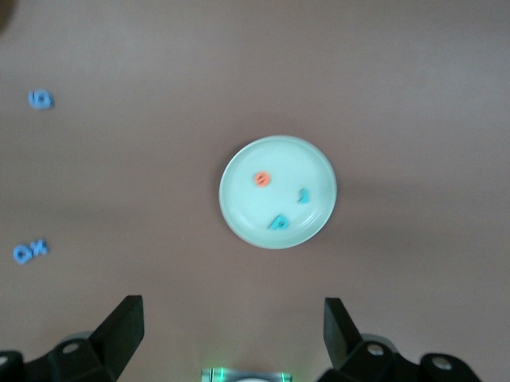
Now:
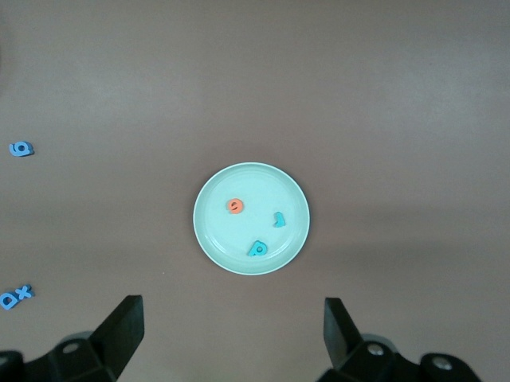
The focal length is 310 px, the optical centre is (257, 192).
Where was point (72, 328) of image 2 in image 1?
[87, 285]
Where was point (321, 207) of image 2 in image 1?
[346, 187]
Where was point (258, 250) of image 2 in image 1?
[279, 224]
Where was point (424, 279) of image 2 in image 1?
[433, 264]
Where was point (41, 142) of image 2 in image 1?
[63, 93]
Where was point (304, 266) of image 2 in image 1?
[322, 243]
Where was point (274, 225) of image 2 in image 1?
[298, 201]
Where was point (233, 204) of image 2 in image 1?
[261, 177]
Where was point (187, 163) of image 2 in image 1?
[217, 131]
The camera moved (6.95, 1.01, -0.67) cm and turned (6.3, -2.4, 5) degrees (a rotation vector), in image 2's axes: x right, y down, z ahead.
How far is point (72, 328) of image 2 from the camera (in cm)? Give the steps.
In image 1: (87, 285)
Lens distortion: small
Corrected for the turn = (87, 285) rotated by (-6.3, 2.4, -5) degrees = (107, 336)
Parallax in x = 107 − 72 = 35 px
Pixels from centre = 107 − 257 = -150 px
Depth = (focal length × move right − pixels from centre × move ahead) ÷ parallax = (310 × 6.95 − (-150) × (-0.67)) ÷ 35 = (2154.5 − 100.5) ÷ 35 = 2054 ÷ 35 = 58.7 cm
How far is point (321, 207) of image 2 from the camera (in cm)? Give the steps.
In image 1: (346, 187)
Lens distortion: small
Corrected for the turn = (346, 187) rotated by (-6.3, 2.4, -5) degrees = (361, 213)
Parallax in x = 361 − 321 = 40 px
Pixels from centre = 361 − 257 = 104 px
Depth = (focal length × move right − pixels from centre × move ahead) ÷ parallax = (310 × 6.95 − 104 × (-0.67)) ÷ 40 = (2154.5 − (-69.68)) ÷ 40 = 2224.18 ÷ 40 = 55.6 cm
